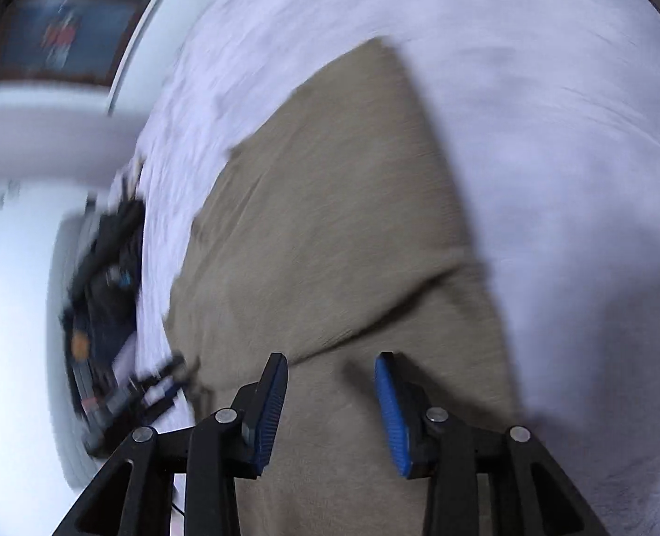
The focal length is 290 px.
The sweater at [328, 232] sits 0.156m from the camera.
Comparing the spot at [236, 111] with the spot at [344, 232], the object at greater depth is the spot at [236, 111].
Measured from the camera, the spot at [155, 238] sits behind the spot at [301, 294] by 0.356m.
